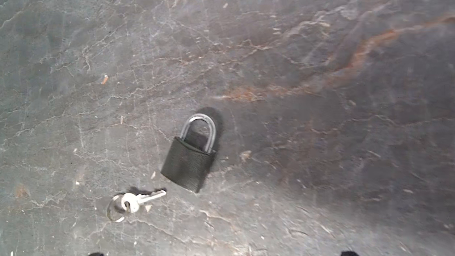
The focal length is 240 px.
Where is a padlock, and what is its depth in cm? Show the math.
Location: (189, 161)
Edges: (172, 142), (213, 158)
Size in the image = √((213 - 172)² + (158 - 142)²) = 44 px
Actual size ≈ 3.3 cm
Depth = focal length · actual size / size in the image = 240 · 3.3 / 44 = 18.0 cm
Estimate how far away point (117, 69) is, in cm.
21.3
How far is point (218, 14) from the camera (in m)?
0.185
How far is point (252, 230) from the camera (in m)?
0.166
